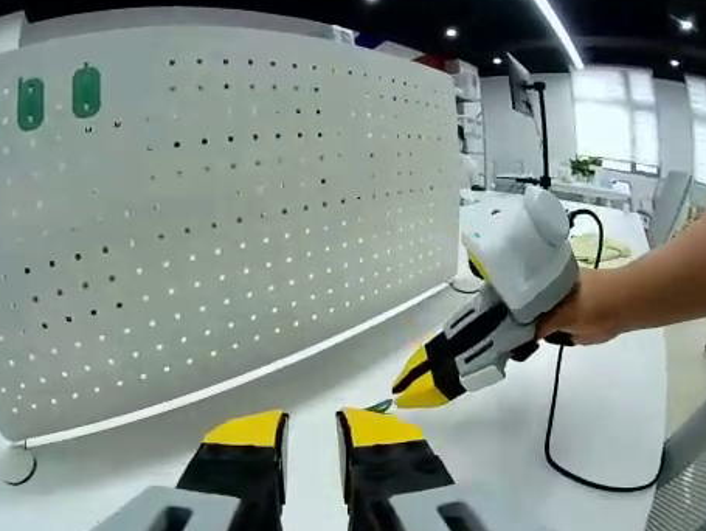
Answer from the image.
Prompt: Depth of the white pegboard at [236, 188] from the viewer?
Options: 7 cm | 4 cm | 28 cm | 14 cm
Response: 28 cm

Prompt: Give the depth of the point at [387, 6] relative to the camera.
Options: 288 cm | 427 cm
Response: 288 cm

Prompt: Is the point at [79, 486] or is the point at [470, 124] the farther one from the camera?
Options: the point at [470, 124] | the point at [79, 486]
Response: the point at [470, 124]

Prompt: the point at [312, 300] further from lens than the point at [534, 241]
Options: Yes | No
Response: Yes

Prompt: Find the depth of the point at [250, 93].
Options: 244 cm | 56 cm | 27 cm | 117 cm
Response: 27 cm

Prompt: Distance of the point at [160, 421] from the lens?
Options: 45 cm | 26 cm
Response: 26 cm

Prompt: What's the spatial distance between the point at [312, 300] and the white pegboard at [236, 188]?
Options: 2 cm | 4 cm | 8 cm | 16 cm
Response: 16 cm

